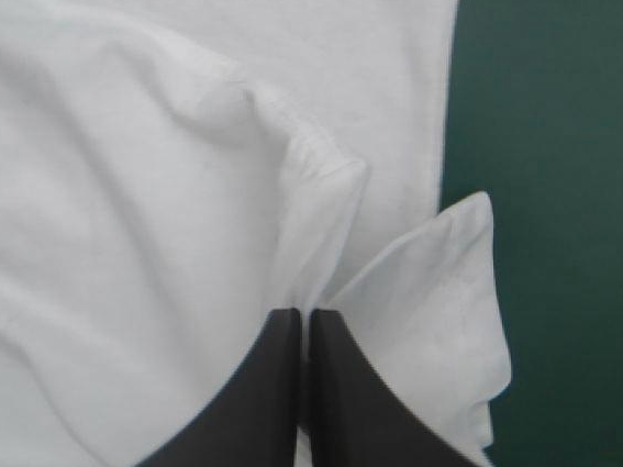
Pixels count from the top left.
[request] How much distance separates the camera from the T-shirt at (x=145, y=243)?
[reply] 21.3 cm
[request] How far does the spot at (x=573, y=452) lie from the point of view of this shot?
[reply] 20.6 cm
[request] Estimate how far from the lens the spot at (x=608, y=155) is.
[reply] 18.4 cm
